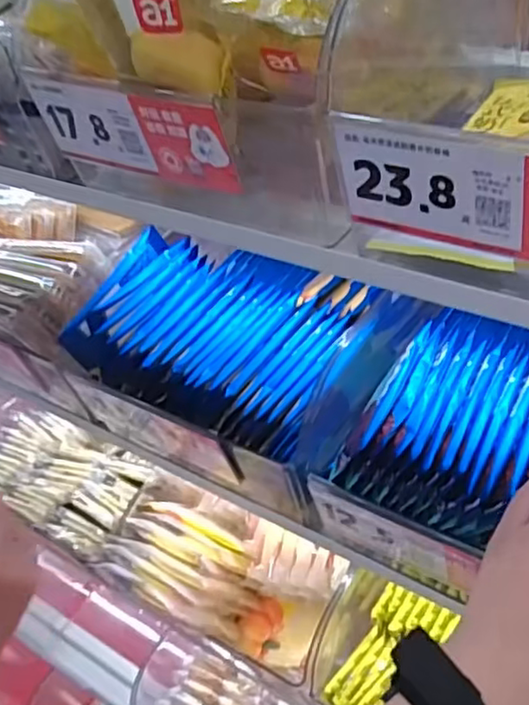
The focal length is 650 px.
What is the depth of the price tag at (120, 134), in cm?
42.3
